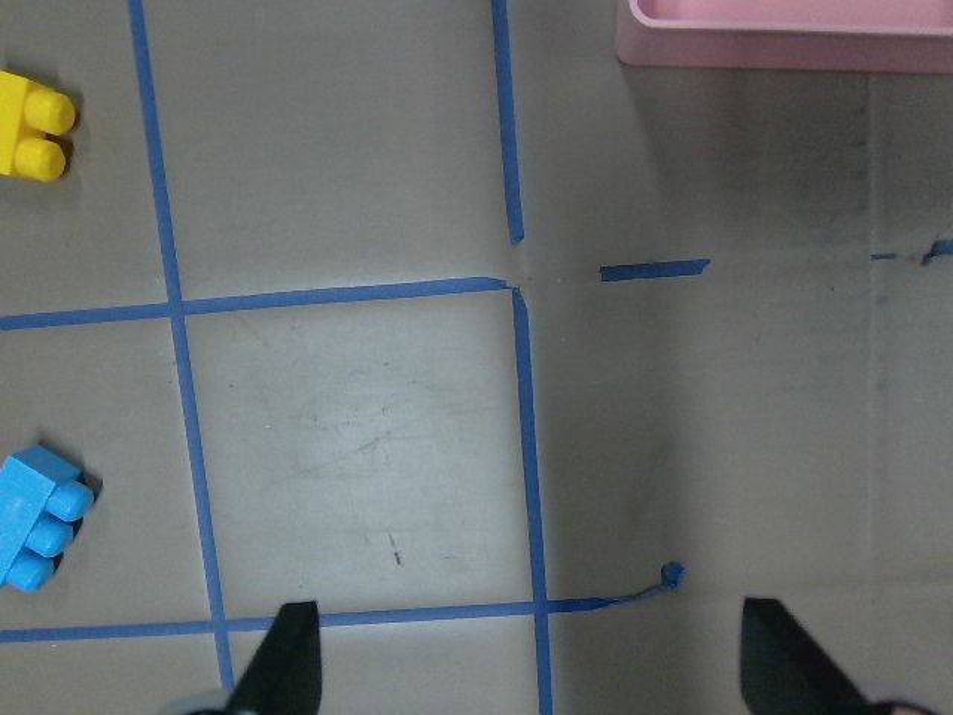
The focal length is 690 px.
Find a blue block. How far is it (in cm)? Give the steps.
Location: (45, 498)
Edge pixels: (46, 450), (46, 580)
Size in the image = 580 - 450 = 130 px
Physical size ≈ 9.6 cm
Depth = focal length · physical size / size in the image = 690 · 9.6 / 130 = 51.0 cm
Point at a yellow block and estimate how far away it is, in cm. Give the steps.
Location: (34, 112)
Edge pixels: (37, 84), (37, 179)
Size in the image = 179 - 84 = 95 px
Physical size ≈ 6.1 cm
Depth = focal length · physical size / size in the image = 690 · 6.1 / 95 = 44.3 cm
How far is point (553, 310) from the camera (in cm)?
47.8
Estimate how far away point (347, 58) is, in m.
0.460
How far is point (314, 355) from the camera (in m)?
0.488
